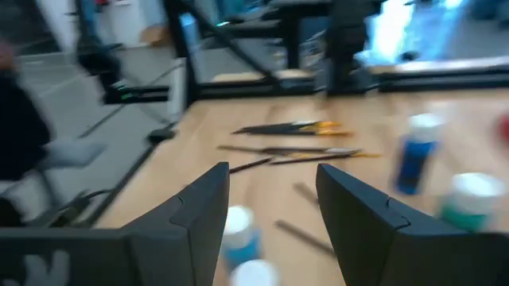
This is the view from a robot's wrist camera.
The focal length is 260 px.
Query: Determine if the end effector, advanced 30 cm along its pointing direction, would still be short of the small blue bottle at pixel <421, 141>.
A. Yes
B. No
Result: B. No
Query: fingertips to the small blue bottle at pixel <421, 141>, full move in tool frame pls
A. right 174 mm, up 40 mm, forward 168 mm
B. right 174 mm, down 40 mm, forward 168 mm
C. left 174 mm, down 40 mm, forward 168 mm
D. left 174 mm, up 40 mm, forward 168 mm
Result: B. right 174 mm, down 40 mm, forward 168 mm
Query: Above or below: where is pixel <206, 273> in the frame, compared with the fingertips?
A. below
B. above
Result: A. below
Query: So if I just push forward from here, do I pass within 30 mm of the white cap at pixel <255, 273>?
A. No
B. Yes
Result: A. No
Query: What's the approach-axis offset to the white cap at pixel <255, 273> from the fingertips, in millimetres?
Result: 26 mm
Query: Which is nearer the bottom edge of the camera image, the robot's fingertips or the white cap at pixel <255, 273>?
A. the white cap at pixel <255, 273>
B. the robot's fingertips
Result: A. the white cap at pixel <255, 273>
